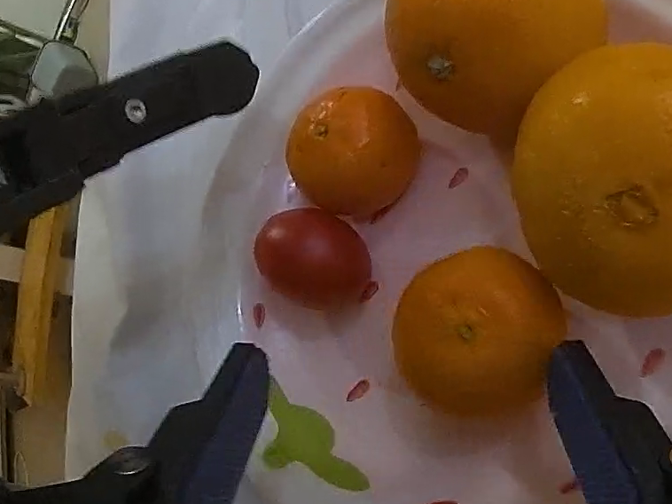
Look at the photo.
Side to side, the width of the red tomato at <308, 253> is about 38 millimetres.
Along the camera's viewing axis, the red tomato at <308, 253> is 167 millimetres out.
